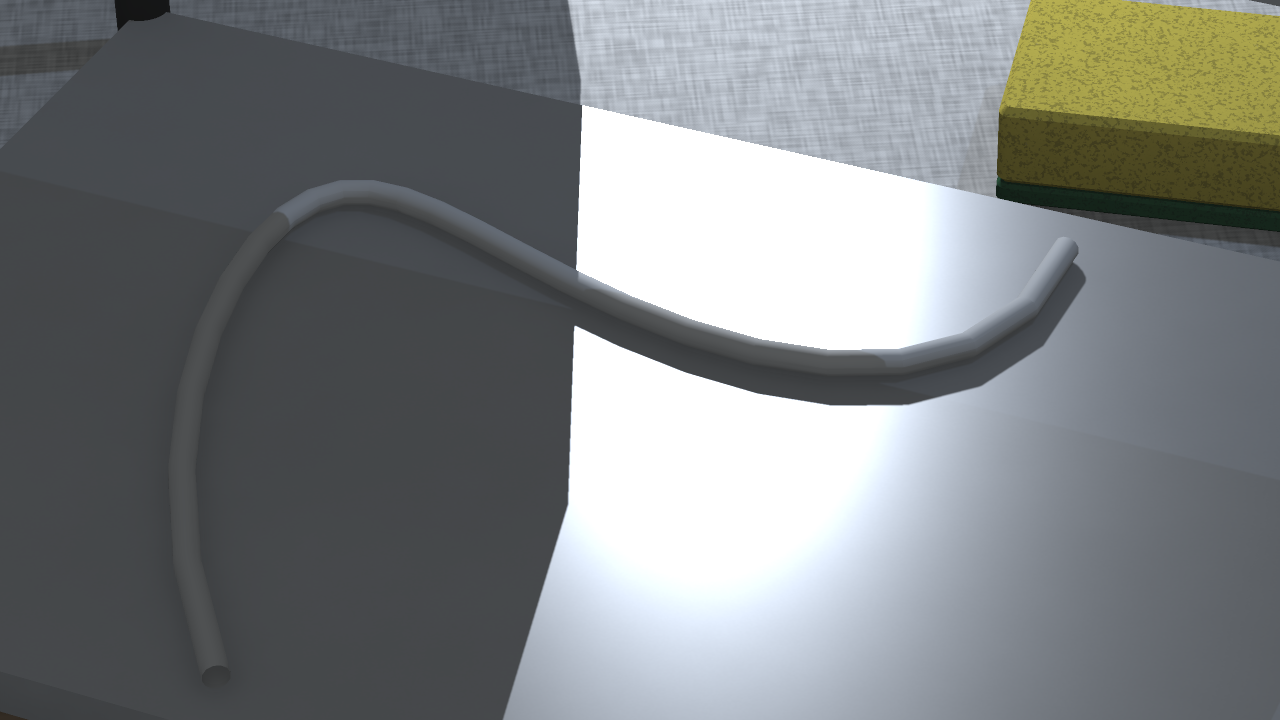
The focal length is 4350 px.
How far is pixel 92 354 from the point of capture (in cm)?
111.3

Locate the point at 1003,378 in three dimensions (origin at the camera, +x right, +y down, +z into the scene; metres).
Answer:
(0.092, 0.005, 1.098)

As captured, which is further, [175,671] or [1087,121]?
[1087,121]

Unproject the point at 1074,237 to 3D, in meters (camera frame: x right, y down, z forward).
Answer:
(0.115, -0.032, 1.148)

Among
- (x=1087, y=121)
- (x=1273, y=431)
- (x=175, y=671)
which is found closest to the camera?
(x=175, y=671)

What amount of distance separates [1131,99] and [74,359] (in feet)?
0.959

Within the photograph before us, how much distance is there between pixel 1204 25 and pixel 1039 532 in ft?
0.701

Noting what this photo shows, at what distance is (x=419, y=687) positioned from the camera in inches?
39.56

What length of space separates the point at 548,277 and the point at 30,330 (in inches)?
5.29

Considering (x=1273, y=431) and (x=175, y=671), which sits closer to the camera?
(x=175, y=671)

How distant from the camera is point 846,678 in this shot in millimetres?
1005

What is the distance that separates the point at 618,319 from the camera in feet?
3.679

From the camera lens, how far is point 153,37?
1237mm

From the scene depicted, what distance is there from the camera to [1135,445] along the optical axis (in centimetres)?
107.4

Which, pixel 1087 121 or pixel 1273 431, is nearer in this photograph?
pixel 1273 431

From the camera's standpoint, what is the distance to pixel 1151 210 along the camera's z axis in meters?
1.178

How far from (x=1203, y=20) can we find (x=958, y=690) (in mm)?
278

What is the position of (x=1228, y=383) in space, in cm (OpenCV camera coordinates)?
(14.8, 0.6, 109.4)

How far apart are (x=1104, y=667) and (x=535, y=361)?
182mm

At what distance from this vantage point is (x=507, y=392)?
109.7cm

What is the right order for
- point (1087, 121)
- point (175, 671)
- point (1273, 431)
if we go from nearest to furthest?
point (175, 671) → point (1273, 431) → point (1087, 121)

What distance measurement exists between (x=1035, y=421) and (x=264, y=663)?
20.6 centimetres

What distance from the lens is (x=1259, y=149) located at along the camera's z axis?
1.159 metres
